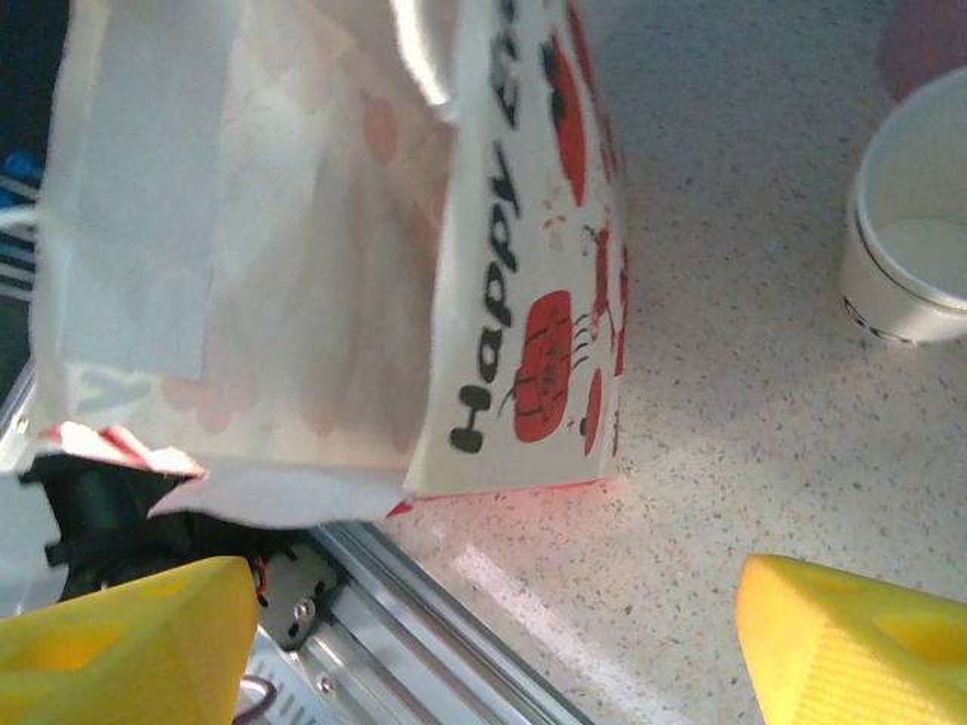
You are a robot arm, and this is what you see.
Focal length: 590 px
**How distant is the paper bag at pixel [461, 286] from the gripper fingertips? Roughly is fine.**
6cm

